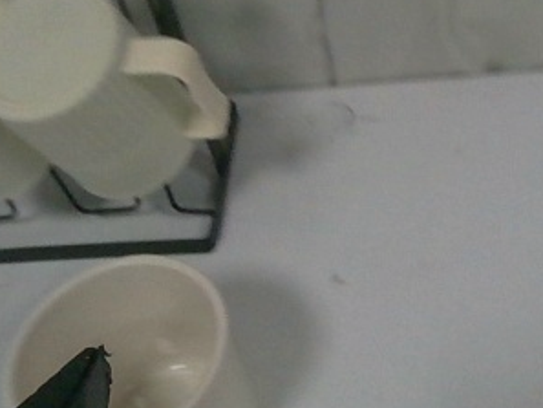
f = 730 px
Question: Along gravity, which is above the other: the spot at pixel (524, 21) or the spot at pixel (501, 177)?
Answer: the spot at pixel (524, 21)

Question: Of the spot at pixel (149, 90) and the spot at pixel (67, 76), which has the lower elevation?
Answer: the spot at pixel (149, 90)

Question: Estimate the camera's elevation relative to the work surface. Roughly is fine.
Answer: about 33 cm

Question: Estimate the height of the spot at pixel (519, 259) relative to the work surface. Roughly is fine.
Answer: about 0 cm

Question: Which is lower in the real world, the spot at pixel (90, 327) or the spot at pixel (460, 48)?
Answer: the spot at pixel (460, 48)

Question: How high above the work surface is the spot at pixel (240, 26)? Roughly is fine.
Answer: about 7 cm

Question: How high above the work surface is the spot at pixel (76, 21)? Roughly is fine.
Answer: about 17 cm

